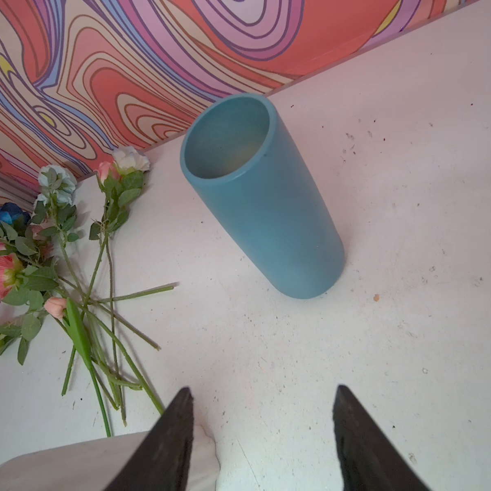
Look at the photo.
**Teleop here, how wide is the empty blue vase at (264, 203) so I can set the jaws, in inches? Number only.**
3.0

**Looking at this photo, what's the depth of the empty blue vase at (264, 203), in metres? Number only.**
0.185

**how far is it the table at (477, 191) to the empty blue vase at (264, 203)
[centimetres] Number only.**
27.3

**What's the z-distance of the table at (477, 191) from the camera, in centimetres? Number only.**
30.9

